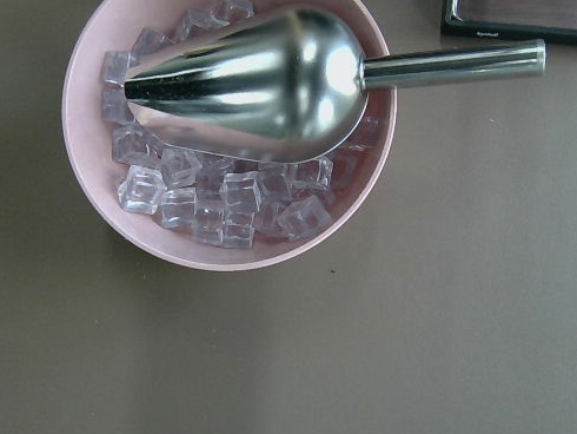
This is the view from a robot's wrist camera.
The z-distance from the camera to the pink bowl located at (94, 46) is 341 mm.
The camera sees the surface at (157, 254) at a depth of 312 mm.
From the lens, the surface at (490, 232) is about 396 mm away.
